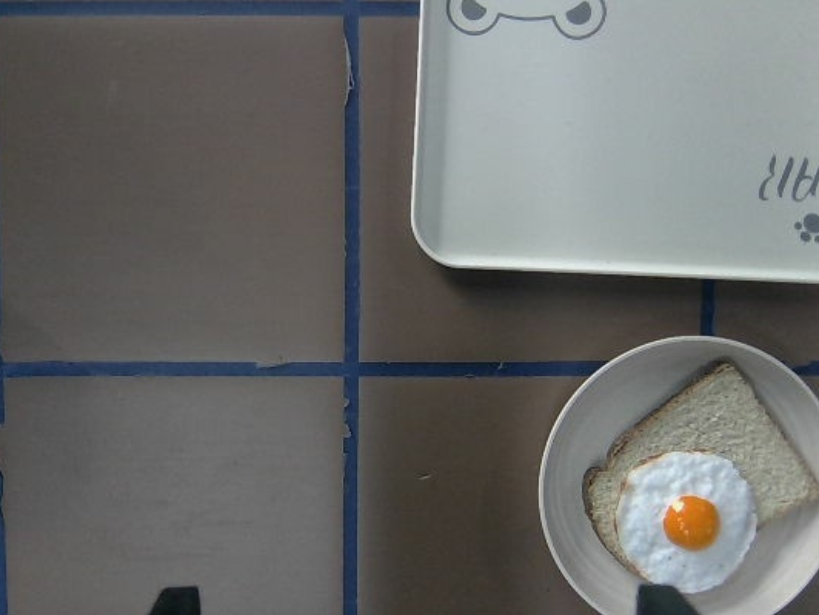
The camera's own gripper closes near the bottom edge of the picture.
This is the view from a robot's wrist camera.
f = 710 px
end effector tip to the bread distance ... 37 cm.
